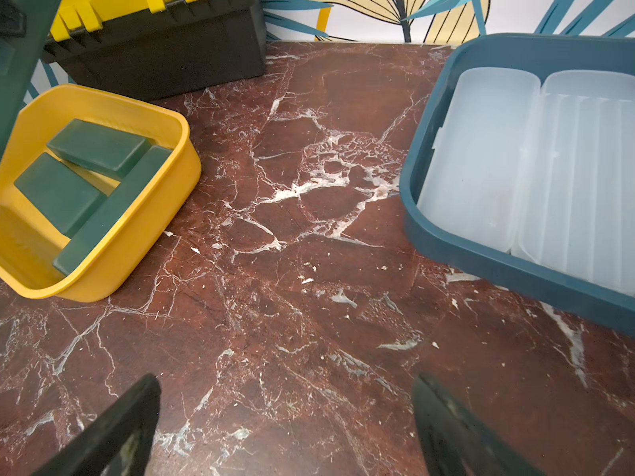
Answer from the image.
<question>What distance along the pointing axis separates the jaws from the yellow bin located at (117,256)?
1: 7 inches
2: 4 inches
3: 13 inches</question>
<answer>1</answer>
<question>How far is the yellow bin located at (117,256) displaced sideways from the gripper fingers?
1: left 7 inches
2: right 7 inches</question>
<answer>1</answer>
